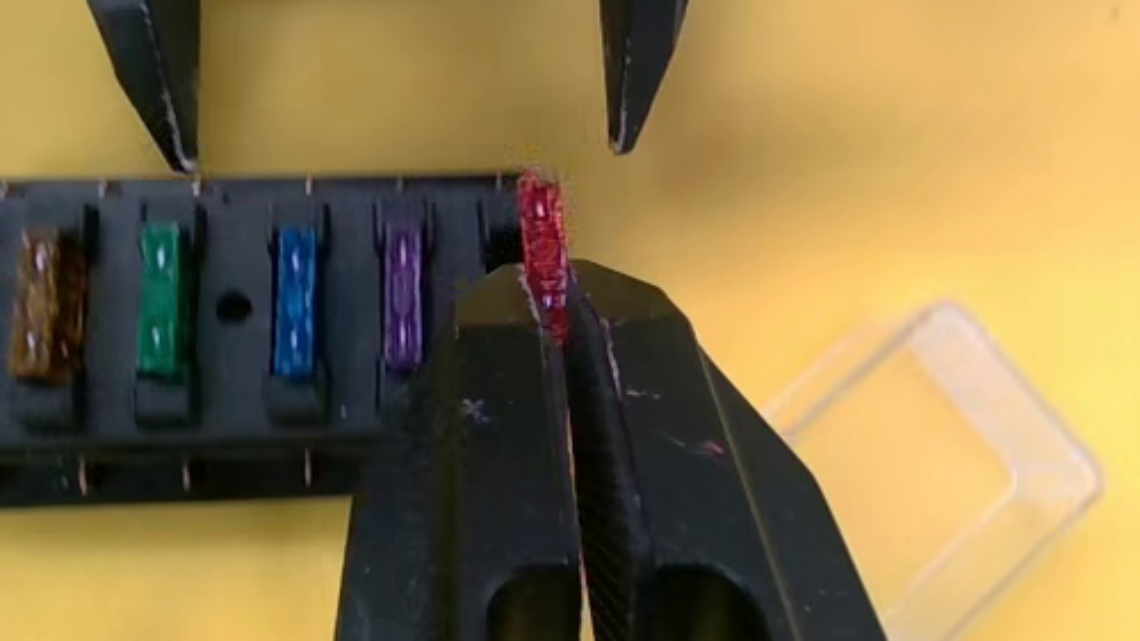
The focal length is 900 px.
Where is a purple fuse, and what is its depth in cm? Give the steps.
Position in the image: (404, 238)
Edge pixels: (403, 222), (403, 370)
Size in the image = 370 - 222 = 148 px
Physical size: about 2.0 cm
Distance from the camera = focal length * physical size / size in the image = 900 * 2.0 / 148 = 12.2 cm
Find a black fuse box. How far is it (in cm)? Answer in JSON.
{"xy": [172, 409], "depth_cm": 11.3}
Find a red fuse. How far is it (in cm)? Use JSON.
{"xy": [541, 204], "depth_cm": 10.2}
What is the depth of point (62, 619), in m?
0.129
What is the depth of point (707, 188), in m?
0.158
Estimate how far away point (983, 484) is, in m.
0.146
